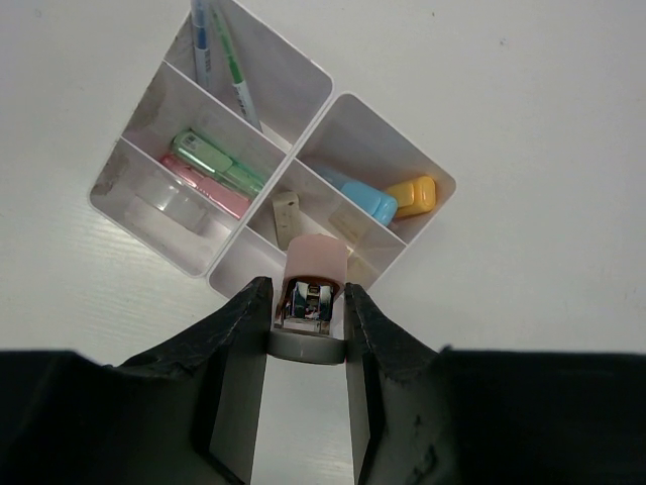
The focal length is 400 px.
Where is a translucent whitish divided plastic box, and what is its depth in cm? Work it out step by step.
Location: (284, 83)
Edges: (146, 90), (383, 272)
Size in the image = sqrt((383 - 146)**2 + (272 - 90)**2) = 299 px
Actual size ~ 19.2 cm
Depth = focal length * actual size / size in the image = 400 * 19.2 / 299 = 25.7 cm
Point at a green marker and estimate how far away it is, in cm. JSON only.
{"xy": [243, 95], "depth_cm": 27.1}
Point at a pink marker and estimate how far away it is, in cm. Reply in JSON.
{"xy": [229, 201], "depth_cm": 32.7}
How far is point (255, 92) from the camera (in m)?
0.287
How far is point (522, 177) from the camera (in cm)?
41.2
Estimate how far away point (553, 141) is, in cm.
42.3
